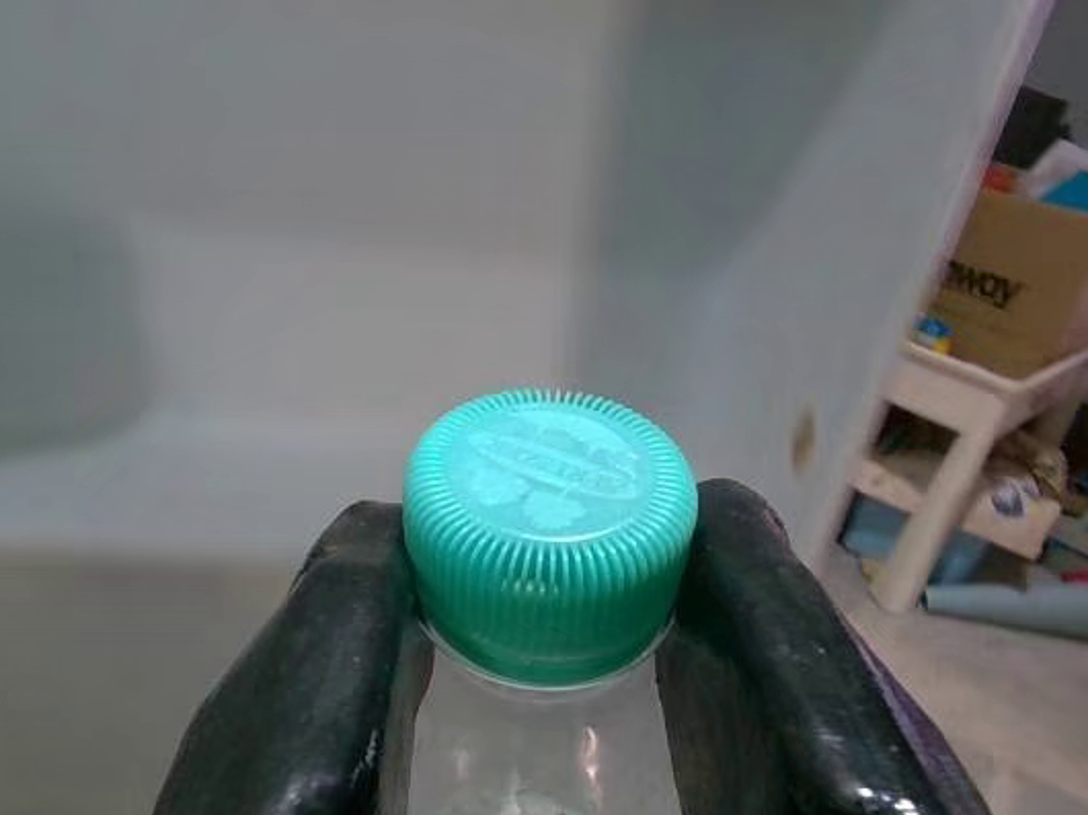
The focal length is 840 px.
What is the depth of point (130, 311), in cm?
27.4
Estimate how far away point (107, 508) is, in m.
0.281
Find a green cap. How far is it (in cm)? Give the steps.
Position in the image: (547, 497)
Edges: (407, 537), (688, 537)
Size in pixels = 688 − 407 = 281 px
Physical size ≈ 2.8 cm
Distance from the camera = focal length × physical size ÷ size in pixels = 840 × 2.8 ÷ 281 = 8.4 cm
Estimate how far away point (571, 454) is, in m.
0.088
